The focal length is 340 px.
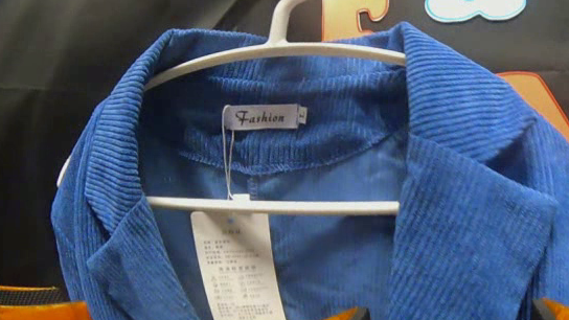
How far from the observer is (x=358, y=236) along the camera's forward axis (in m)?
0.194

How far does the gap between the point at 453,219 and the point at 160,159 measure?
0.204 metres

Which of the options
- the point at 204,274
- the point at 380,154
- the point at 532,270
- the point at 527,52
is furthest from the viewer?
the point at 527,52

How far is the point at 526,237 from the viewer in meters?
0.128

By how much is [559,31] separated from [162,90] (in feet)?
2.525

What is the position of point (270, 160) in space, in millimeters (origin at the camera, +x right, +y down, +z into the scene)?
(-9, 0, 217)

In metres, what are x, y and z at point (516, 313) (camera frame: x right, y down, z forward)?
(0.108, 0.092, 0.124)

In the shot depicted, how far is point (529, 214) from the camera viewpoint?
5.05 inches

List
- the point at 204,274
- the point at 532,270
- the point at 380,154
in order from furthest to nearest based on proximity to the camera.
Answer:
the point at 204,274 → the point at 380,154 → the point at 532,270

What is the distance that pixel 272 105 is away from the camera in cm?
21.6

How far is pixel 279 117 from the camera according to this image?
215 mm

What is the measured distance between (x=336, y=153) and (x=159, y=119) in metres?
0.139

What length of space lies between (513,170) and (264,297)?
19.2 cm

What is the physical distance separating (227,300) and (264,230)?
0.221 feet

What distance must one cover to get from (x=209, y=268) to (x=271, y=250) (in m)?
0.048

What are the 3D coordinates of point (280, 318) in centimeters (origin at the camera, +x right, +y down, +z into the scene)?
(-1.4, 12.9, 22.8)

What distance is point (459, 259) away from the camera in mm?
136

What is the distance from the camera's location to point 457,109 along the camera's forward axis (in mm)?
150

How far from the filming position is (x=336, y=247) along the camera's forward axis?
20.2cm

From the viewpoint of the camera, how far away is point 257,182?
22.0cm

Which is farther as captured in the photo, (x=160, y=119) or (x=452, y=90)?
(x=160, y=119)

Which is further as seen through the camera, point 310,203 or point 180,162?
point 180,162

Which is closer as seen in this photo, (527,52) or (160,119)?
(160,119)
